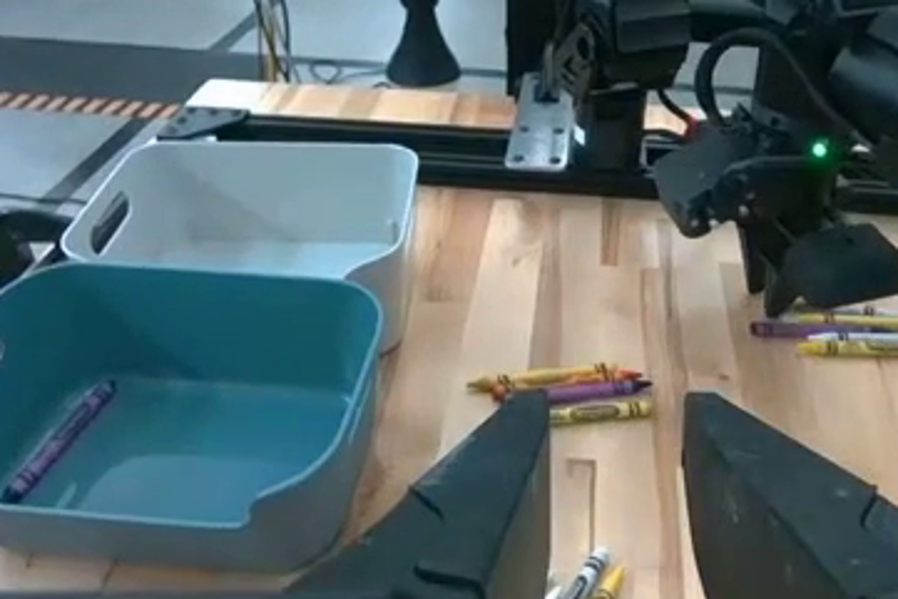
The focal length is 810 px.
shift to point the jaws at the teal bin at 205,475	Left 192 mm, down 184 mm
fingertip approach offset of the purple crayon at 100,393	312 mm
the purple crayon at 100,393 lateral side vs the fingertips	Left
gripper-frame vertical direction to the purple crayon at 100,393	Down
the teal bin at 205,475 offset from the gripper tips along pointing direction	267 mm
